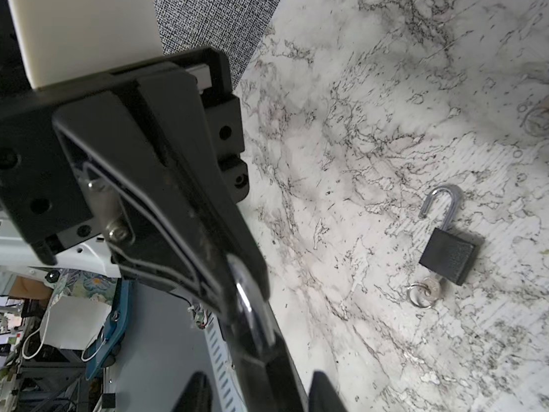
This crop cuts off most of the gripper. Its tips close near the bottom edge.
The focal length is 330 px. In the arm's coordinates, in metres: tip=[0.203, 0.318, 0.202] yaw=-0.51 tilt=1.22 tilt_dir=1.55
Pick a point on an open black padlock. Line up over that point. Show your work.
Open black padlock: at (448, 256)
Spot straight below the gripper: (510, 393)
Offset right in the picture ~ -0.008 m
Offset up in the picture ~ 0.079 m
Picture right, in the arm's axes = (cos(yaw), sin(yaw)) = (cos(-0.51), sin(-0.51)) = (0.873, -0.488)
Picture up, in the arm's axes = (-sin(yaw), cos(yaw)) = (0.488, 0.873)
Move = offset right * picture right + offset up * picture up = -0.008 * (0.873, -0.488) + 0.079 * (0.488, 0.873) = (0.032, 0.073) m
Goal = tip + move = (0.203, 0.318) + (0.032, 0.073) = (0.235, 0.391) m
Distance to move = sqrt(0.032**2 + 0.073**2) = 0.080 m
Lined up already (within 0.02 m)? 0.080 >= 0.02, so no
